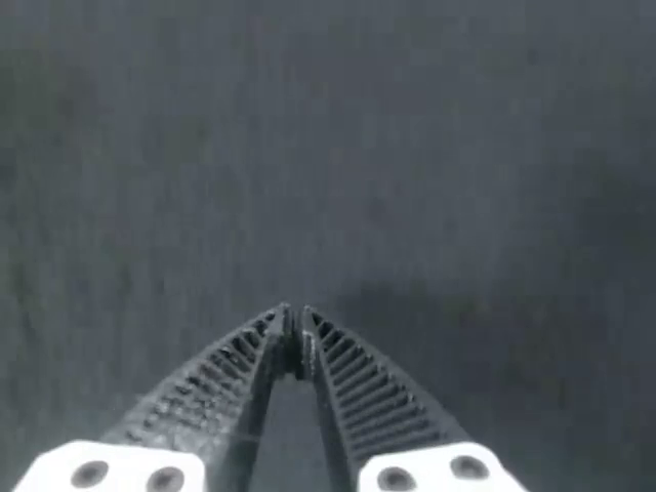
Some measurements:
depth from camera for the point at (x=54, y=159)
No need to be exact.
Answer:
Approx. 213 millimetres.
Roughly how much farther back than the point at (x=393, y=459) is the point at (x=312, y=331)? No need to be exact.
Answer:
Approx. 45 millimetres.
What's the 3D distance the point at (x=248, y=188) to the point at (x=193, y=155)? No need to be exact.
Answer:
Approx. 31 millimetres.
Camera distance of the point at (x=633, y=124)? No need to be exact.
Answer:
Approx. 213 millimetres.
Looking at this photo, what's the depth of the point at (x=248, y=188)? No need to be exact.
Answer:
Approx. 206 millimetres.
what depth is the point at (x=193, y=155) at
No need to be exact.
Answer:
Approx. 212 millimetres.
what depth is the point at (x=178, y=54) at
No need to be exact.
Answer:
Approx. 230 millimetres.
